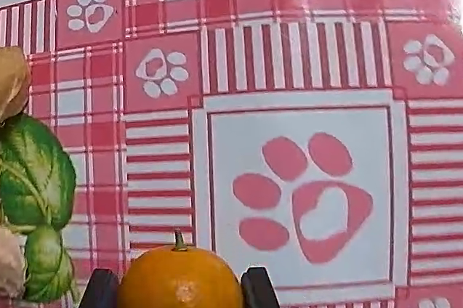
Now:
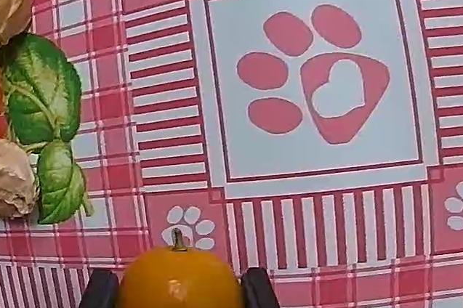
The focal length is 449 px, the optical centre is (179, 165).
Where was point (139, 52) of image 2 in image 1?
[137, 155]
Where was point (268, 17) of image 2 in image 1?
[268, 140]
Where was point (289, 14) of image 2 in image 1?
[288, 139]
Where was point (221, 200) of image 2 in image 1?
hidden
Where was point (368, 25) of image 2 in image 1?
[360, 156]
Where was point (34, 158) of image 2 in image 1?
[23, 240]
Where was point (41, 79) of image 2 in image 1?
[34, 164]
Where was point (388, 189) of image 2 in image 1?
[358, 305]
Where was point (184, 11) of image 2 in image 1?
[186, 122]
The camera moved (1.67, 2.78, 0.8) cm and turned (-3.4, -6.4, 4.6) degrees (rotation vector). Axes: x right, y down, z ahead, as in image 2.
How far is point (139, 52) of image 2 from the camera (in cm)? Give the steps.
In image 1: (137, 155)
Lens distortion: small
Without the rotation = (137, 155) rotated by (3.4, 6.4, -4.6) degrees = (185, 130)
Disparity in y = 130 - 52 = 78 px
Pixels from centre = 130 - 165 = -35 px
Depth = (focal length * move down - pixels from centre * move ahead) / disparity = (449 * 2.78 - (-35) * 0.8) / 78 = (1248.22 - (-28)) / 78 = 1276.22 / 78 = 16.4 cm
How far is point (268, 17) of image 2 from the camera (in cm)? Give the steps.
In image 1: (268, 140)
Lens distortion: too large to triangulate
Depth ≈ 14.0 cm
